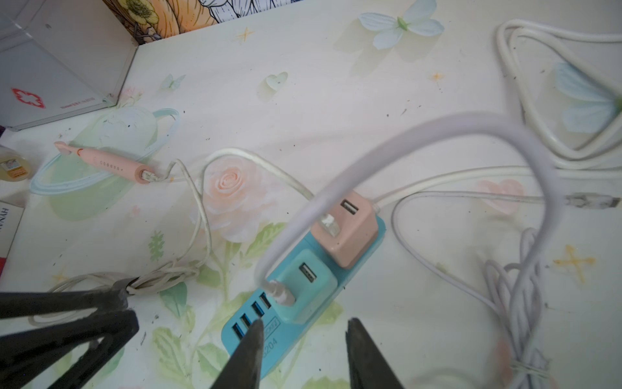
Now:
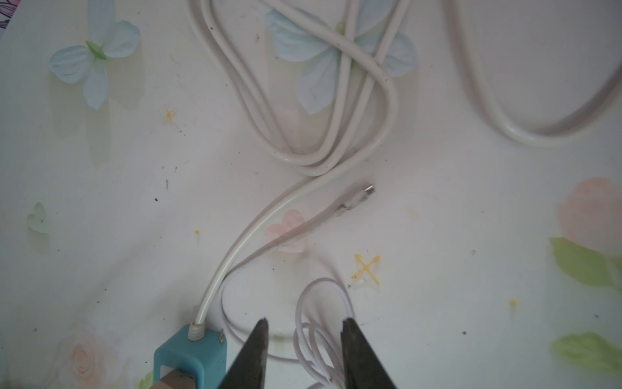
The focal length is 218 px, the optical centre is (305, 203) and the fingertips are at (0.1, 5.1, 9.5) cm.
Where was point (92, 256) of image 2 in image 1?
[300, 121]
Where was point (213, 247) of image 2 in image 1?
[417, 167]
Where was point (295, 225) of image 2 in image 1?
[512, 193]
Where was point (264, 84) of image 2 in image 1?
[534, 97]
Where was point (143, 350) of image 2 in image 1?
[292, 203]
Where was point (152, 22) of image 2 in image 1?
[457, 29]
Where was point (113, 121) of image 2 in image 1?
[385, 60]
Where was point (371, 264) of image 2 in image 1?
[581, 261]
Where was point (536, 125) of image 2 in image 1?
out of view
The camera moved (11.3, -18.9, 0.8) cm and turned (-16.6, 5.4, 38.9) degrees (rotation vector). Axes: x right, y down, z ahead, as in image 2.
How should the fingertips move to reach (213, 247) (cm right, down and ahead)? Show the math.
Match in image 1: (417, 167)
Lens distortion: small
With the camera's turn undone = (417, 167) rotated by (16.6, -5.4, -38.9) degrees = (334, 39)
Parallax in y = 39 - 247 = -208 px
Pixels from centre = 39 - 203 = -164 px
Depth = (focal length · move down - pixels from centre · move ahead) / parallax = (218 · (-18.9) - (-164) · 0.8) / (-208) = (-4120.2 - (-131.2)) / (-208) = -3989 / (-208) = 19.2 cm
Right of the camera ≈ -8.1 cm
Down from the camera ≈ 3.6 cm
Offset = (right, down, depth) - fingertips = (-8.1, 3.6, 19.2) - (0.1, 5.1, 9.5) = (-8.2, -1.5, 9.7) cm
Between the fingers? no
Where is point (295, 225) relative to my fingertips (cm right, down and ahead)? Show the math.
Match in image 1: (512, 193)
Lens distortion: small
With the camera's turn undone = (512, 193) rotated by (16.6, -5.4, -38.9) degrees = (428, 1)
Parallax in y = 1 - 225 = -224 px
Pixels from centre = 1 - 203 = -202 px
Depth = (focal length · move down - pixels from centre · move ahead) / parallax = (218 · (-18.9) - (-202) · 0.8) / (-224) = (-4120.2 - (-161.6)) / (-224) = -3958.6 / (-224) = 17.7 cm
Right of the camera = (x - centre x) · depth / focal length = (295 - 305) · 17.7 / 218 = -0.8 cm
Down from the camera = (y - centre y) · depth / focal length = (225 - 203) · 17.7 / 218 = 1.8 cm
Offset = (right, down, depth) - fingertips = (-0.8, 1.8, 17.7) - (0.1, 5.1, 9.5) = (-0.9, -3.3, 8.2) cm
Between the fingers? no
